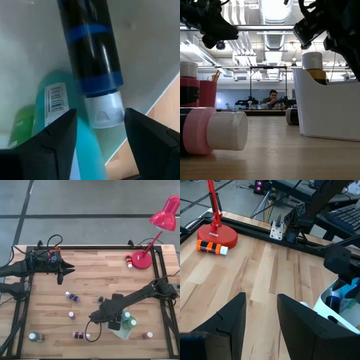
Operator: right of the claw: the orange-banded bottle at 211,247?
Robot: nope
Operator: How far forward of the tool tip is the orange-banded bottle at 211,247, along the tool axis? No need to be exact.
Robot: 415 mm
